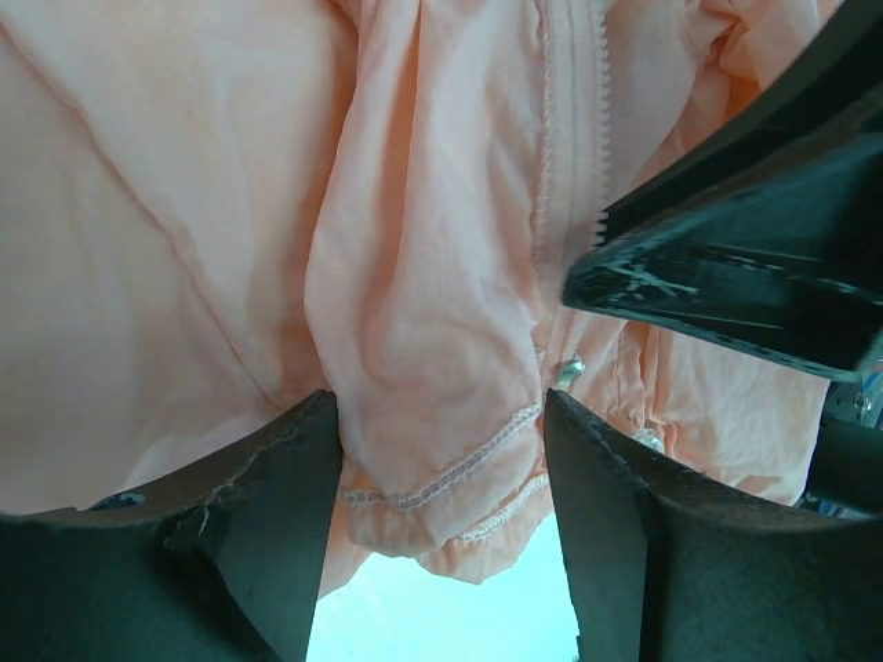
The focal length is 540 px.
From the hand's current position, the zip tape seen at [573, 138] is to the right.
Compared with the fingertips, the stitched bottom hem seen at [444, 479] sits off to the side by 0.1 cm right.
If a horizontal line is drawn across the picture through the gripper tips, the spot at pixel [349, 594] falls below it.
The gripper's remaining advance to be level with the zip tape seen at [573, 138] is 5.7 cm.
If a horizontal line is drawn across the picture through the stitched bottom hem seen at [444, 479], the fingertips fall above it.
